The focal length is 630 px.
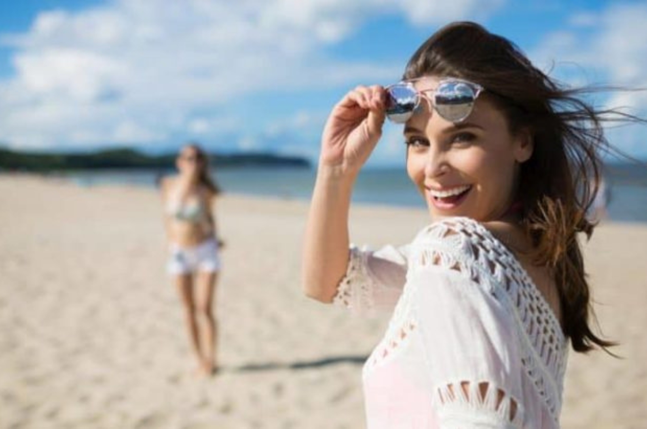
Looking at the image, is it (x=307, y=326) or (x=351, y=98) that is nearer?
(x=351, y=98)

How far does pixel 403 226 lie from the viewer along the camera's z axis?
19250 millimetres

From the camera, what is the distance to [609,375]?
570 centimetres

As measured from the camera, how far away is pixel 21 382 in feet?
17.9

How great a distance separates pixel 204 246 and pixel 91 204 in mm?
22696

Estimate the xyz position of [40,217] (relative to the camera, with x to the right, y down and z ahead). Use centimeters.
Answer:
(-913, 8, 2033)

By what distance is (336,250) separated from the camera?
1648 mm

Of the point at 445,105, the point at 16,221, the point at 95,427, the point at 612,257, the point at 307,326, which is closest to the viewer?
the point at 445,105

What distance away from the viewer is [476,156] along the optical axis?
1324mm

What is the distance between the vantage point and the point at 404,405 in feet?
4.03

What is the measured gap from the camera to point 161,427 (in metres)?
4.64

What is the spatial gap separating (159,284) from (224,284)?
101 centimetres

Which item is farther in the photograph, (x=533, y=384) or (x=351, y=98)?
(x=351, y=98)

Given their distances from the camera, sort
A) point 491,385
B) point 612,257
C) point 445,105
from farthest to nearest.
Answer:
point 612,257, point 445,105, point 491,385

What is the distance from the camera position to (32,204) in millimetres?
25062

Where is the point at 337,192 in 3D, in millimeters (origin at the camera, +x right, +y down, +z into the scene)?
(35, -56, 1571)

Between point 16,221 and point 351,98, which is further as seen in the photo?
point 16,221

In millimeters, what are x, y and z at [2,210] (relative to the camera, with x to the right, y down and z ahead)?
(-11149, -147, 21859)

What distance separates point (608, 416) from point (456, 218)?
171 inches

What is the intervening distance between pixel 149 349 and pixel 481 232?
592cm

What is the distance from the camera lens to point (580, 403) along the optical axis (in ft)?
16.7

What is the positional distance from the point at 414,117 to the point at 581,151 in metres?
0.44

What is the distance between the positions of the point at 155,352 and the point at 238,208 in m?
20.7
